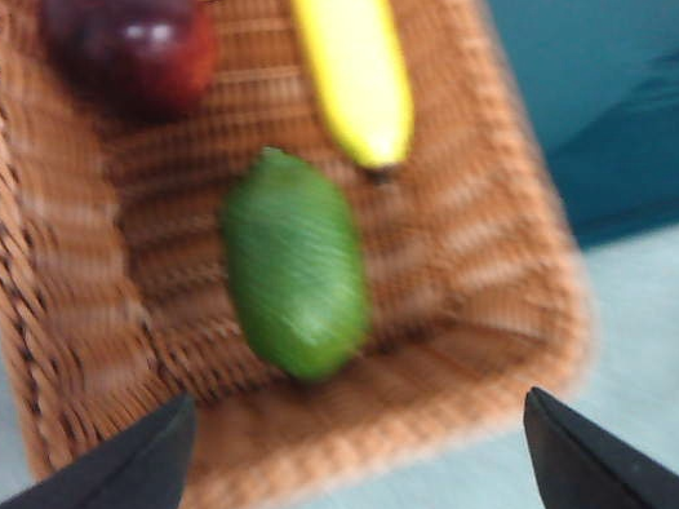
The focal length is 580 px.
Seen from the wrist camera, the brown wicker basket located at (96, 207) sits off the gripper axis vertically, at 11 millimetres up.
Seen from the wrist camera, the dark maroon fruit sits off the gripper axis vertically, at 75 millimetres up.
Seen from the wrist camera, the banana sits off the gripper axis vertically, at 85 millimetres up.
To be level with the brown wicker basket, the gripper must still advance 123 millimetres.
Lining my fingers up with the brown wicker basket takes a sideways move of 107 millimetres to the left.
The side of the gripper that the dark maroon fruit is on is the left.
